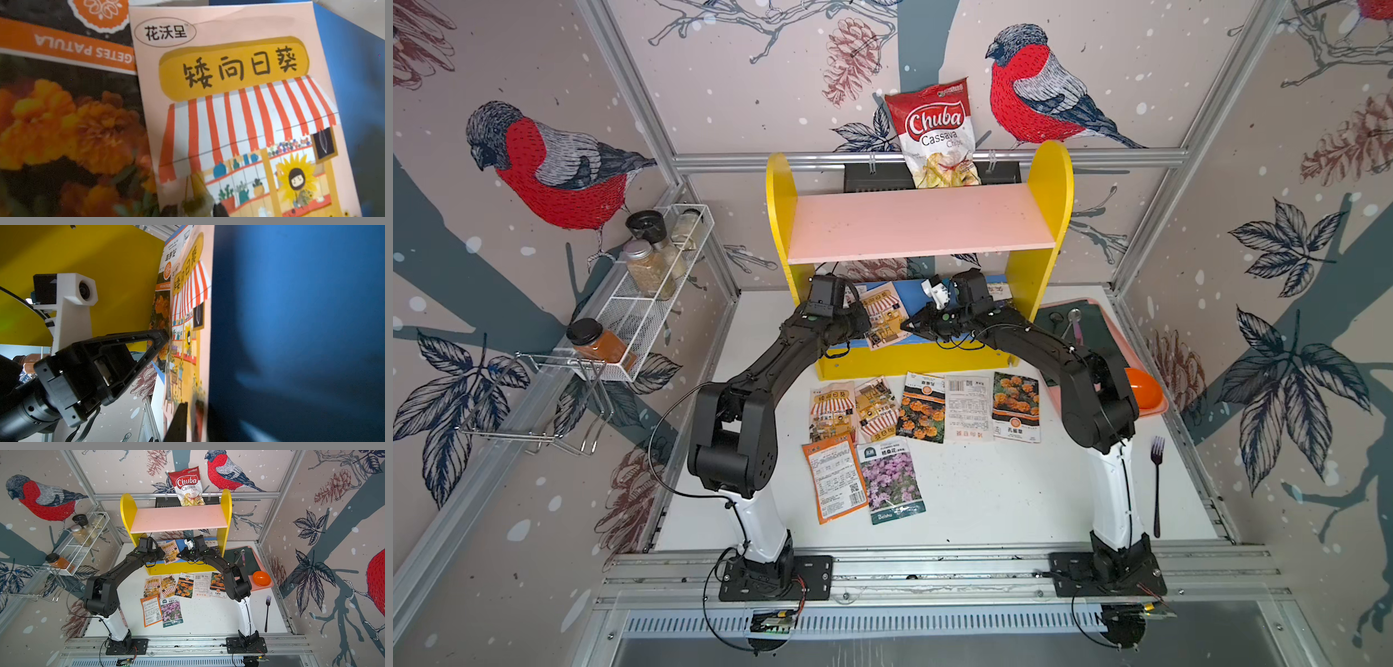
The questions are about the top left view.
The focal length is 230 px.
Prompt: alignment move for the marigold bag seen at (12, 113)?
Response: 5.9 cm to the left / 4.6 cm up

